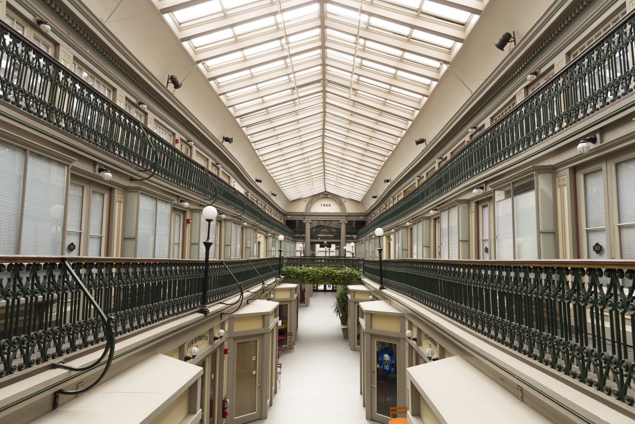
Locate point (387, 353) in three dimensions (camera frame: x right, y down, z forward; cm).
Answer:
(207, 416, 1072)

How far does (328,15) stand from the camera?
11781 mm

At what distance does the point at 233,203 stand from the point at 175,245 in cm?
606

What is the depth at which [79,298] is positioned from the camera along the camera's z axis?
4.21 meters

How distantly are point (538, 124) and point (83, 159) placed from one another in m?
9.00

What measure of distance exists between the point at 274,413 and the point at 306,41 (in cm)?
1295

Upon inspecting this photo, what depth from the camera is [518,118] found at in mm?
7863

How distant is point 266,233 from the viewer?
2906cm

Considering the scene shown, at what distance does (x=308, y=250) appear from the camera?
41.0m

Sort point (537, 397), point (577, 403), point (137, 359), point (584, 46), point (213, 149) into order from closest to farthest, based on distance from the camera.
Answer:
point (577, 403)
point (537, 397)
point (137, 359)
point (584, 46)
point (213, 149)

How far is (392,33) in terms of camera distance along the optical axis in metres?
11.6

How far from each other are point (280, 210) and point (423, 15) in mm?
29298

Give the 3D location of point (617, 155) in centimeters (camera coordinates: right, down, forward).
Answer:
(462, -87, 559)

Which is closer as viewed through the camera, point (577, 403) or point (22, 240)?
point (577, 403)

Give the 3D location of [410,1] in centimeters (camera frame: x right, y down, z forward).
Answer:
(253, -571, 990)

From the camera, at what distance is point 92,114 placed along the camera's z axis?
7031 millimetres

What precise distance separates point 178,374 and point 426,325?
5.09m

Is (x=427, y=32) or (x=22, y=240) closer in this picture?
(x=22, y=240)

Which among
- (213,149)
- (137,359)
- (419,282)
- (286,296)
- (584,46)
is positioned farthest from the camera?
(286,296)

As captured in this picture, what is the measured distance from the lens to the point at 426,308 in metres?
8.17

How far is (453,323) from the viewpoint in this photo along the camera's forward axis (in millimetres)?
6363

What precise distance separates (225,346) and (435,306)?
5.92m

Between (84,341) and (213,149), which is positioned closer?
(84,341)
